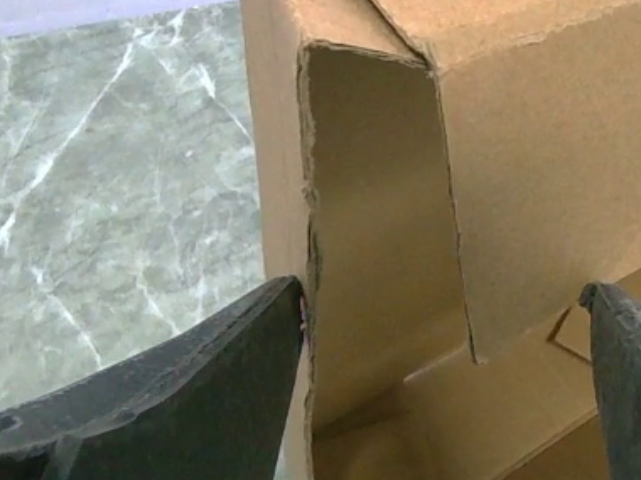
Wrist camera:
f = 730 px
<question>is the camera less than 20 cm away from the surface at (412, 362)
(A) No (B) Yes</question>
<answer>(A) No</answer>
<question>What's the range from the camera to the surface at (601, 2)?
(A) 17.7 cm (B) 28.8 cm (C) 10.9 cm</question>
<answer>(C) 10.9 cm</answer>
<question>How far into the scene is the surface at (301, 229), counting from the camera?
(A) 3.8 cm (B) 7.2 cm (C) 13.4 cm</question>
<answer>(C) 13.4 cm</answer>
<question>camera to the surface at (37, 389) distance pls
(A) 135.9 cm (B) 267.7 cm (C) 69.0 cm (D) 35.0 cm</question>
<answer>(D) 35.0 cm</answer>
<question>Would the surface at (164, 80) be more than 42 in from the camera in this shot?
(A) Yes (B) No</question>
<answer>(B) No</answer>
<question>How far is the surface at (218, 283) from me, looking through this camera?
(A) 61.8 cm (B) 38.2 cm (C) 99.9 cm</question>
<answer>(B) 38.2 cm</answer>
